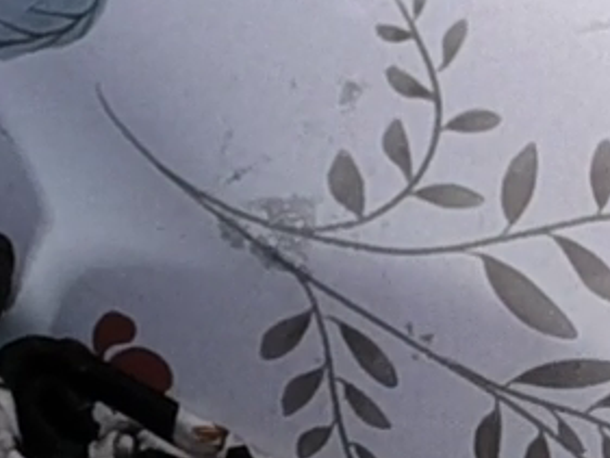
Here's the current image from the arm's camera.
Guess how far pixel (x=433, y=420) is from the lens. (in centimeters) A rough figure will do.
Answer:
It's roughly 8 centimeters from the lens.
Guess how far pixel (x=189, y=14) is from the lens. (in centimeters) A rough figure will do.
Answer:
It's roughly 9 centimeters from the lens.
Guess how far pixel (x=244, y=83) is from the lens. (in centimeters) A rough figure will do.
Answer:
It's roughly 9 centimeters from the lens.
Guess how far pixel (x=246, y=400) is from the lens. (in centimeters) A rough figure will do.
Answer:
It's roughly 9 centimeters from the lens.
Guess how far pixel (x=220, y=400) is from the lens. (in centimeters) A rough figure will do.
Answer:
It's roughly 9 centimeters from the lens.
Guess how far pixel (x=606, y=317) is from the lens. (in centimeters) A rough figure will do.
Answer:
It's roughly 8 centimeters from the lens.
